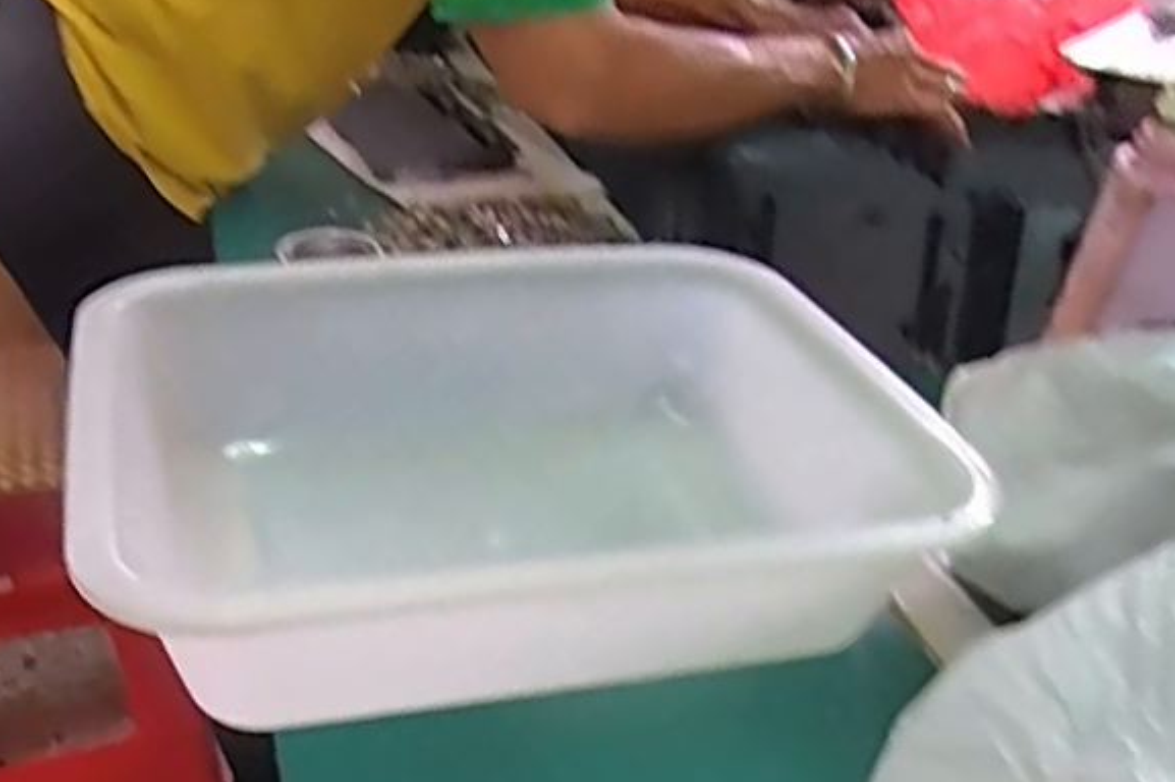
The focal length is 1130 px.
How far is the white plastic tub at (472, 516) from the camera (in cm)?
53.5
